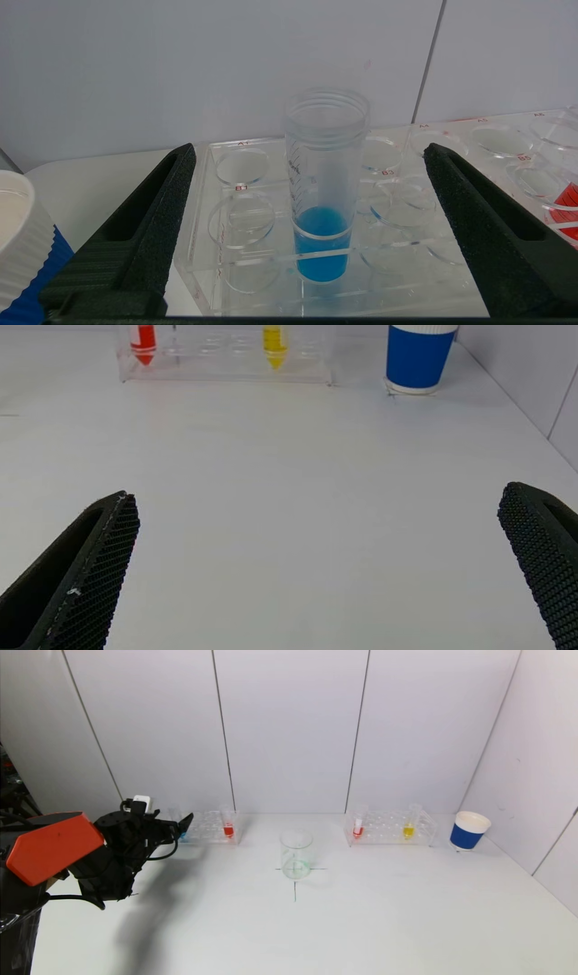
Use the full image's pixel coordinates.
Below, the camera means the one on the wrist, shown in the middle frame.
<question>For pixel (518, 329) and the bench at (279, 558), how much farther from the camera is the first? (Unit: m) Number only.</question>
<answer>0.218</answer>
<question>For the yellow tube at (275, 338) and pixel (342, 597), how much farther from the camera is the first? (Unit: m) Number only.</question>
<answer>0.244</answer>
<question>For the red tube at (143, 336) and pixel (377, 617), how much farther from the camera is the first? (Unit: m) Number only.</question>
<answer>0.254</answer>
